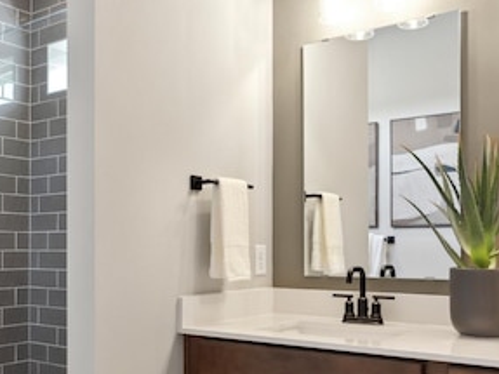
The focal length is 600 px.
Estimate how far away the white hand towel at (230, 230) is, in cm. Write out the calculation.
Edges: (231, 177), (230, 282)
Real size ≈ 36.8 cm
Size in the image = √((231 − 230)² + (282 − 177)²) = 105 px
Depth = focal length × real size / size in the image = 600 × 36.8 / 105 = 210.3 cm
